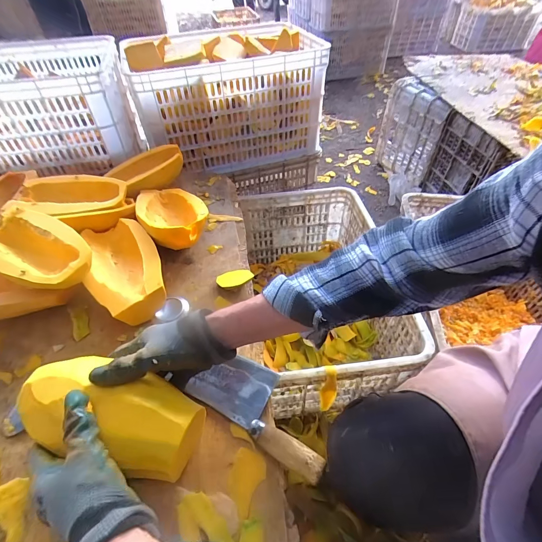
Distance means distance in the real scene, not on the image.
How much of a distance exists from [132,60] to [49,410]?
861mm

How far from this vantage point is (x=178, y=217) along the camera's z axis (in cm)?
68.4

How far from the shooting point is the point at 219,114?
835 millimetres

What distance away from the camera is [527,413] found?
0.543 feet

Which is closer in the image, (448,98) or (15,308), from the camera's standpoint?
(15,308)

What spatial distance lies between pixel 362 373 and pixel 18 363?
1.746 feet

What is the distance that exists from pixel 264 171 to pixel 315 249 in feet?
0.974

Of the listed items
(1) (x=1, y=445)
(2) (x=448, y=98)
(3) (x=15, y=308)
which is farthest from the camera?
(2) (x=448, y=98)

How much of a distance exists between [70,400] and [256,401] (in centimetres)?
21.5

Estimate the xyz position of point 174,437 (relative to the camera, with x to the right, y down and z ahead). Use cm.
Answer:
(-9.9, 17.2, 32.3)

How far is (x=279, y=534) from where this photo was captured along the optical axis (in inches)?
13.24

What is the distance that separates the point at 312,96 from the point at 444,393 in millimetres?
839

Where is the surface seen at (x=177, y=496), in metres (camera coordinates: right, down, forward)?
(-0.105, 0.252, 0.352)

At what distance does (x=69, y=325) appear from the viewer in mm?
503

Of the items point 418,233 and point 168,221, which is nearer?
point 418,233

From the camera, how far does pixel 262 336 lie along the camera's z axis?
1.223ft

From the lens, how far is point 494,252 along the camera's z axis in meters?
0.246

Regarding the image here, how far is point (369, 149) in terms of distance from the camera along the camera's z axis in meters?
1.605

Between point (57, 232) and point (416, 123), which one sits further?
point (416, 123)

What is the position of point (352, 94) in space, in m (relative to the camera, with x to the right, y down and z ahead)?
(0.495, -1.072, 1.916)

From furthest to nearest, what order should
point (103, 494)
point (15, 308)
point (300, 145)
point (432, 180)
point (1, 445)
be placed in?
1. point (432, 180)
2. point (300, 145)
3. point (15, 308)
4. point (1, 445)
5. point (103, 494)

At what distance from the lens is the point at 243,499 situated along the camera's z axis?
353 mm

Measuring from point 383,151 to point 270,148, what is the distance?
27.77 inches
